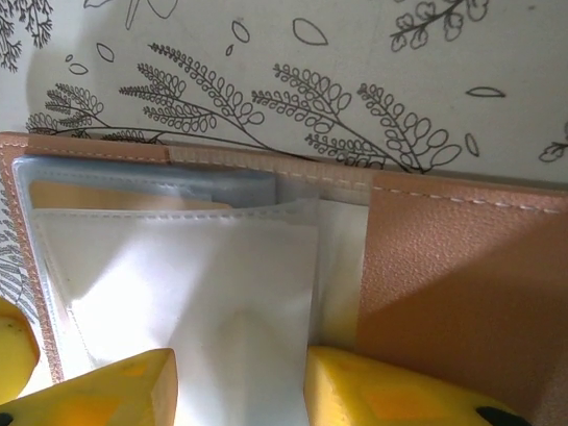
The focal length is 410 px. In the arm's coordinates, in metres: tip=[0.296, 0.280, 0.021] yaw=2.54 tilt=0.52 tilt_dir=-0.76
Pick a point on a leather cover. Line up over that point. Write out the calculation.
Leather cover: pixel (465, 300)
Where the gripper would land: (244, 364)
Error right in the image ≈ 0.042 m
Error up in the image ≈ 0.027 m
Image right, in the arm's axes = (cos(yaw), sin(yaw)) = (cos(2.54), sin(2.54)) = (-0.824, 0.566)
Image up, in the arm's axes = (-sin(yaw), cos(yaw)) = (-0.566, -0.824)
Move = error right · image right + error up · image up = 0.042 · (-0.824, 0.566) + 0.027 · (-0.566, -0.824) = (-0.050, 0.002) m
Target = tip + move = (0.296, 0.280) + (-0.050, 0.002) = (0.246, 0.282) m
Length of the move = √((-0.050)² + 0.002²) = 0.050 m
Lined up to begin with (within 0.02 m)? 0.050 ≥ 0.02, so no
